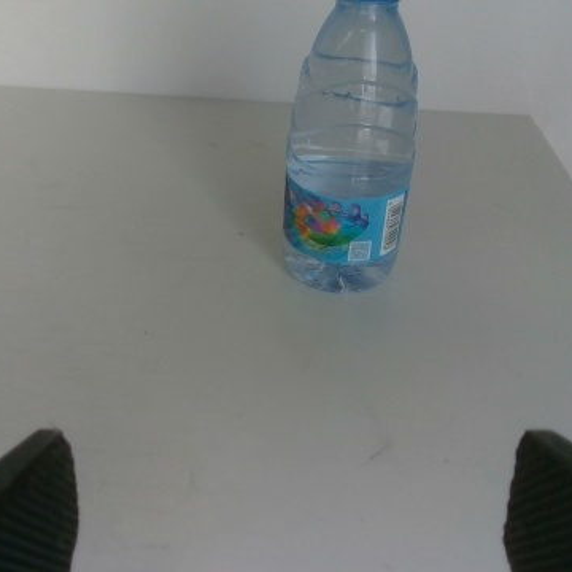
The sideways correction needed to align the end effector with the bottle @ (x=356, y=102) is 3.8 cm right.
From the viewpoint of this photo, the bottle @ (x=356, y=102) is 33.5 cm away.
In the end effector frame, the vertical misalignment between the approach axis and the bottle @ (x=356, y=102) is 3.5 cm up.
